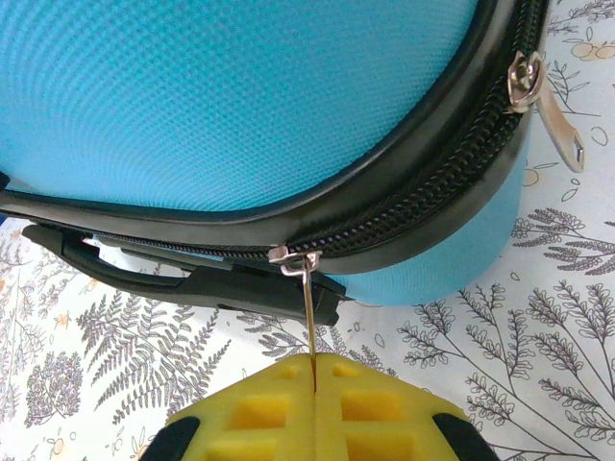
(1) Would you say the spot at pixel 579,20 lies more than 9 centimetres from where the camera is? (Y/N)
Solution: Y
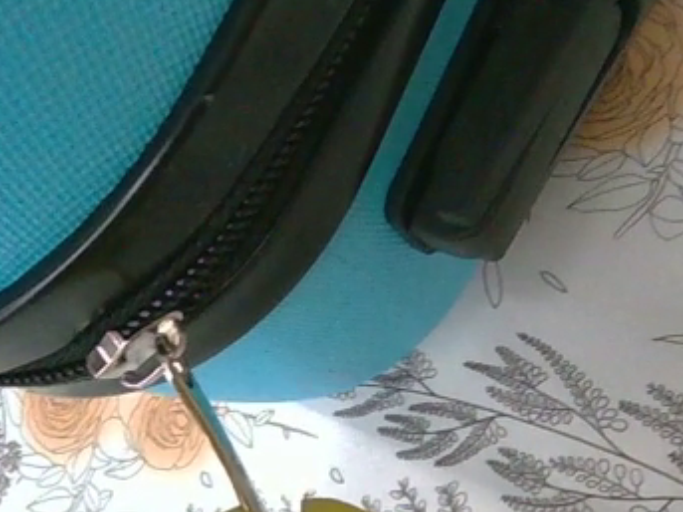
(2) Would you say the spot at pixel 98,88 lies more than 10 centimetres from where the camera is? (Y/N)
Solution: N
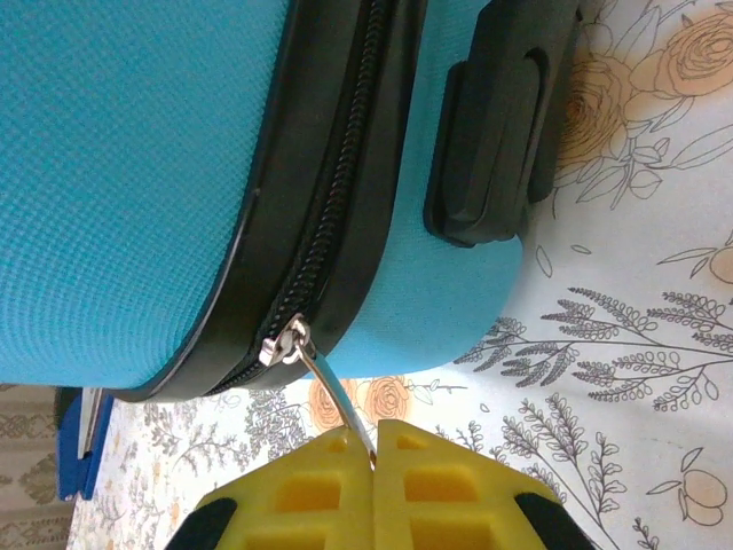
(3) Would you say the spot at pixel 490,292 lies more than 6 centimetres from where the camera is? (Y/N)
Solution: Y
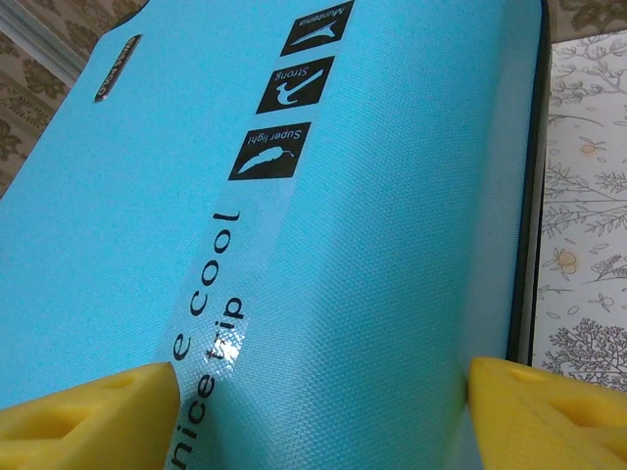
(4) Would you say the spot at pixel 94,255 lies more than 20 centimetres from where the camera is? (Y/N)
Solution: N
